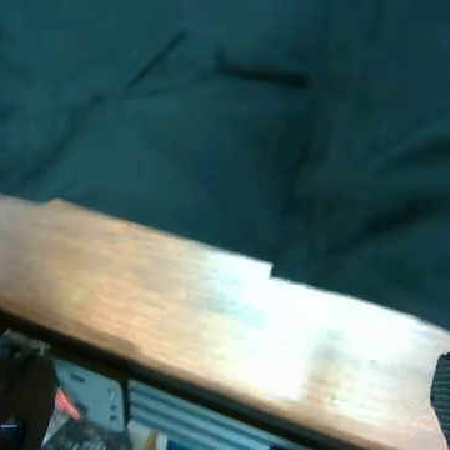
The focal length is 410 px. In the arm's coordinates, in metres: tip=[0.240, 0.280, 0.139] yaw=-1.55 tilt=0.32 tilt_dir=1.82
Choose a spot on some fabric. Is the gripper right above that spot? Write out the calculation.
Fabric: pixel (390, 144)
Going straight down, the gripper lands at: (329, 164)
Error right in the image ≈ 0.029 m
Error up in the image ≈ 0.013 m
Image right, in the arm's axes = (cos(yaw), sin(yaw)) = (cos(-1.55), sin(-1.55)) = (0.021, -1.000)
Image up, in the arm's axes = (-sin(yaw), cos(yaw)) = (1.000, 0.021)
Move = error right × image right + error up × image up = 0.029 × (0.021, -1.000) + 0.013 × (1.000, 0.021) = (0.014, -0.029) m
Target = tip + move = (0.240, 0.280) + (0.014, -0.029) = (0.254, 0.251) m
Length of the move = √(0.014² + (-0.029)²) = 0.032 m
Lined up (within 0.02 m)? 0.032 ≥ 0.02, so no
